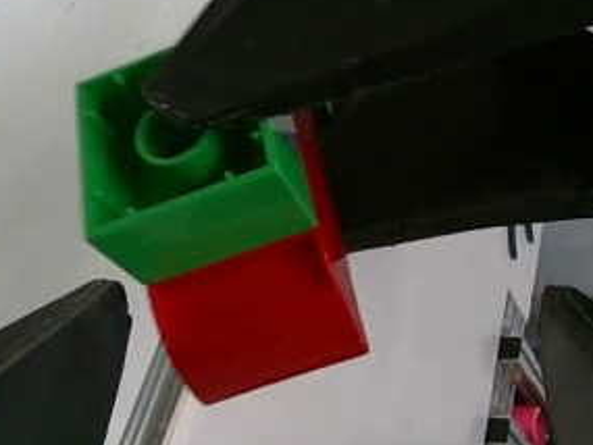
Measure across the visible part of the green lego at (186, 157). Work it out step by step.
Actual size ~ 3.0 cm
Edge pixels: (83, 192), (273, 129)
Size in pixels = sqrt((273 - 83)**2 + (192 - 129)**2) = 200 px
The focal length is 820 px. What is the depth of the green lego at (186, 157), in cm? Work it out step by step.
Depth = focal length * actual size / size in pixels = 820 * 3.0 / 200 = 12.3 cm
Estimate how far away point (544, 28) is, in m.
0.11
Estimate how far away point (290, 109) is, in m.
0.12
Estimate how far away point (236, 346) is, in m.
0.14
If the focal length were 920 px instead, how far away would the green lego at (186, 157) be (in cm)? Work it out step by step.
Depth = focal length * actual size / size in pixels = 920 * 3.0 / 200 = 13.8 cm
